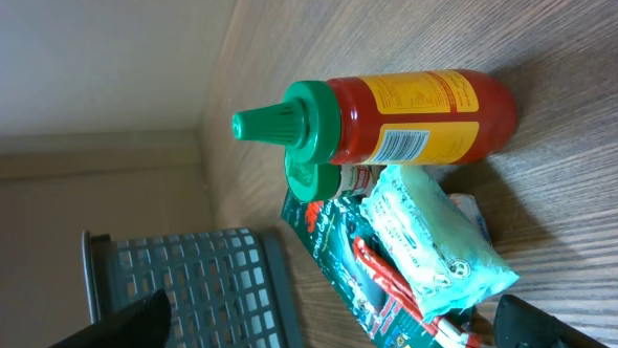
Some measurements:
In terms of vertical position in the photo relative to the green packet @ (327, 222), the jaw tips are further down.
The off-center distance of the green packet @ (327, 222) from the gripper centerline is 0.008 m to the left.
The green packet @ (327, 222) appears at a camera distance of 0.416 m.
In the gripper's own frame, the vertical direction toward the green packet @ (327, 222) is down.
